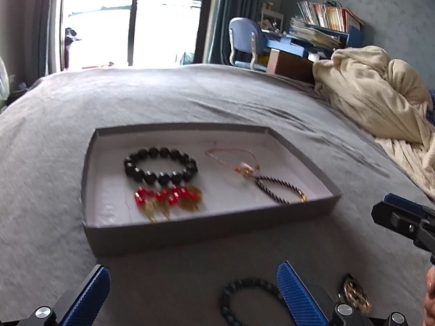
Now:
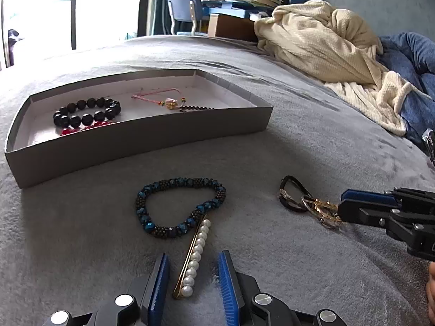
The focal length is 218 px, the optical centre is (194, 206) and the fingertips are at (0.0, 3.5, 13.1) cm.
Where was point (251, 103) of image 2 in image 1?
[323, 185]
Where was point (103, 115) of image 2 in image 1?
[180, 177]
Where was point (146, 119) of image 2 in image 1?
[234, 213]
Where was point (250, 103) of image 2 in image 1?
[322, 184]
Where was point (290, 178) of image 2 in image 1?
[348, 276]
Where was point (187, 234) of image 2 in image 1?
out of view
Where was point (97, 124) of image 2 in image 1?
[177, 194]
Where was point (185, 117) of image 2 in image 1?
[267, 212]
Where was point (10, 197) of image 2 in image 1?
[82, 262]
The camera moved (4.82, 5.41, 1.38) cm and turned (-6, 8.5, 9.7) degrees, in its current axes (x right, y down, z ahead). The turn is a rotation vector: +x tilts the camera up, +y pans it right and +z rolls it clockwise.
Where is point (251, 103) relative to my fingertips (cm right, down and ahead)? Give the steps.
Match in image 1: (323, 185)
Lens distortion: too large to triangulate
Depth ≈ 27.0 cm
Right of the camera ≈ 7.8 cm
Down from the camera ≈ -14.1 cm
From the fingertips = (right, down, depth) - fingertips = (7.8, -14.1, 27.0) - (0.0, 3.5, 13.1) = (7.8, -17.6, 13.9) cm
Between the fingers? no
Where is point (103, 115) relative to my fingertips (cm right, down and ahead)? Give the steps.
Match in image 1: (180, 177)
Lens distortion: too large to triangulate
Depth ≈ 22.2 cm
Right of the camera ≈ -10.6 cm
Down from the camera ≈ -10.5 cm
From the fingertips = (right, down, depth) - fingertips = (-10.6, -10.5, 22.2) - (0.0, 3.5, 13.1) = (-10.6, -14.0, 9.1) cm
Between the fingers? no
